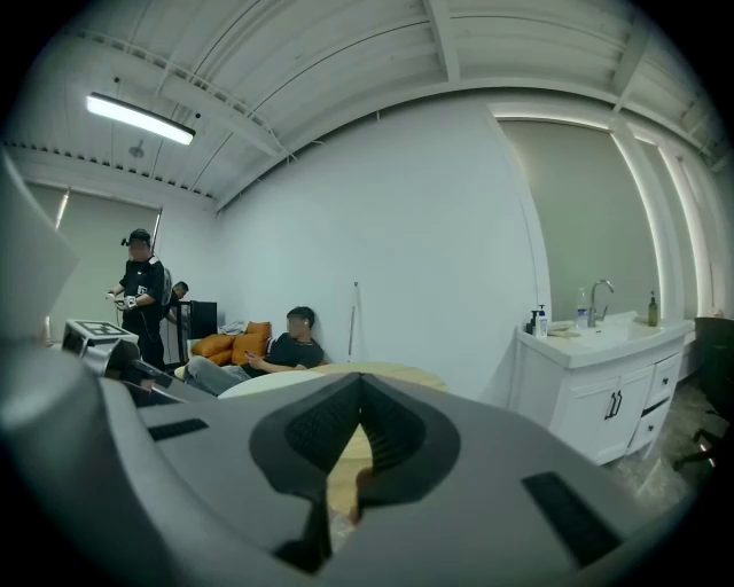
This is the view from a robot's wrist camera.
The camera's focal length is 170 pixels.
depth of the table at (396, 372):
65.4cm
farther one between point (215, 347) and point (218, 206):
point (218, 206)
